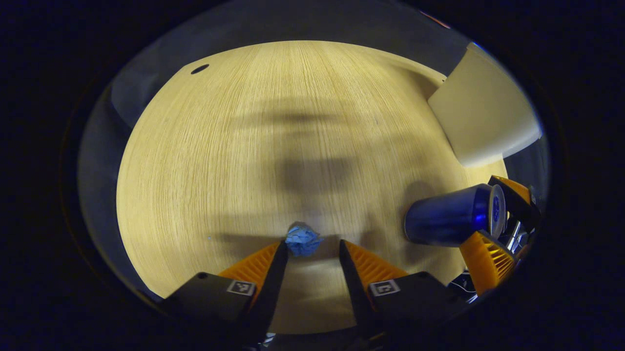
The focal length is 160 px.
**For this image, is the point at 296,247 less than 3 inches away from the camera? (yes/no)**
no

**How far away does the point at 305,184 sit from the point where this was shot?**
5.4 inches

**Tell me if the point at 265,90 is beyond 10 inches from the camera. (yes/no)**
no

